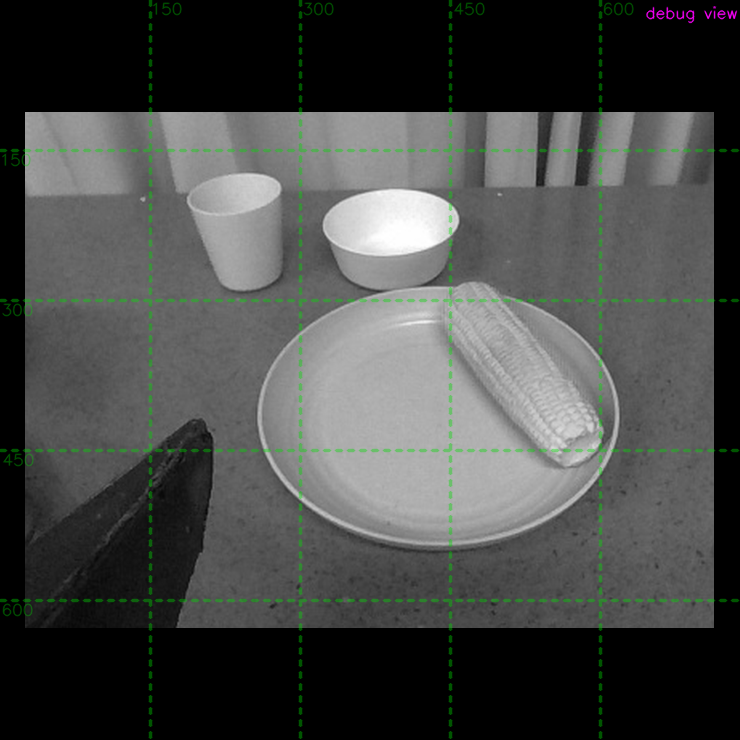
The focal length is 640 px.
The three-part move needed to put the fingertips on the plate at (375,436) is 1 inch to the left, 8 inches down and 9 inches forward.
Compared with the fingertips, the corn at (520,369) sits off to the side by 2 inches to the right.
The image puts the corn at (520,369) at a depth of 16 inches.
